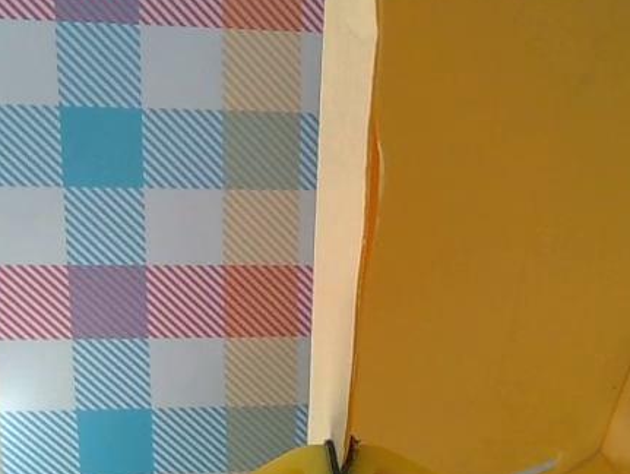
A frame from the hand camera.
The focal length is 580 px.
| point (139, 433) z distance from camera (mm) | 684 |
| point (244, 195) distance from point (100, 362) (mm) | 258 |
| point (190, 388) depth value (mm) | 682 |
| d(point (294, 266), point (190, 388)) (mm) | 192 |
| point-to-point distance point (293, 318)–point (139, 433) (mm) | 232 |
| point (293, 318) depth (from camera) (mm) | 681 |
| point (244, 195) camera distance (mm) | 659 |
